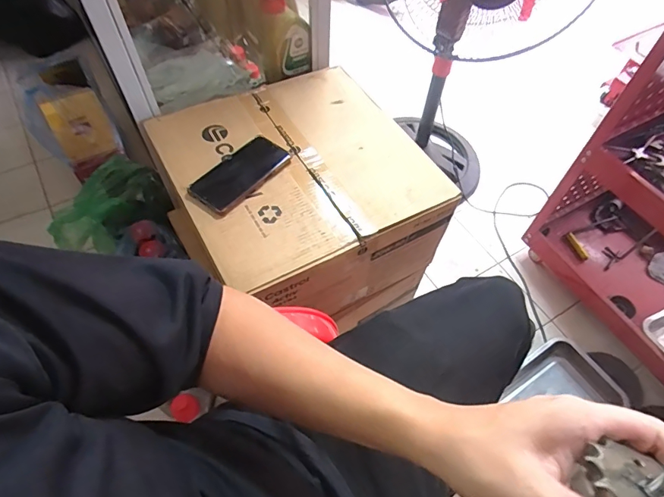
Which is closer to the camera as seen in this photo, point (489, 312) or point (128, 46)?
point (489, 312)

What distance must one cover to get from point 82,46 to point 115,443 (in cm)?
187.6

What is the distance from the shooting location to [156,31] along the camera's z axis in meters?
0.95

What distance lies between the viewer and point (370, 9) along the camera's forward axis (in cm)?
208.2

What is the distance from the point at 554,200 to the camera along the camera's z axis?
99.9 centimetres

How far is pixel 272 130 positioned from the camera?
76.3 cm

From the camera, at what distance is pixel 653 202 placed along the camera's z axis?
46.08 inches

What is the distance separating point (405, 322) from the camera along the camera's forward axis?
0.46 m

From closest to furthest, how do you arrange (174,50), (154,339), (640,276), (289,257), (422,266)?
(154,339) < (289,257) < (422,266) < (174,50) < (640,276)

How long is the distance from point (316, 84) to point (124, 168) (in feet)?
1.74

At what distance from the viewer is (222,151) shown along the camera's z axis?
0.73 metres

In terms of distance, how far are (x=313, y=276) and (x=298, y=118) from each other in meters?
0.33

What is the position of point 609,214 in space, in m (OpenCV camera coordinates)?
(0.827, -0.101, 1.230)

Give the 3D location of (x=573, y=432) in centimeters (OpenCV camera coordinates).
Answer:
(12.0, 9.1, 20.5)

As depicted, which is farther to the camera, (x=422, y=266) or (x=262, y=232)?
(x=422, y=266)

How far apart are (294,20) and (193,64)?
0.813 feet

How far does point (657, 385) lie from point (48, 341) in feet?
4.17

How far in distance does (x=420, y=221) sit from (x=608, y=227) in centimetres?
84.7

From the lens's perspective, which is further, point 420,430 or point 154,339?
point 154,339

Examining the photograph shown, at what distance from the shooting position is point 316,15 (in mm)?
830

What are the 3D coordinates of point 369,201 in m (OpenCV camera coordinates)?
(0.060, -0.076, 0.678)

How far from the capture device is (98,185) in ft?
3.42

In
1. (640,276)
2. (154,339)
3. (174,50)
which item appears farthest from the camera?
(640,276)
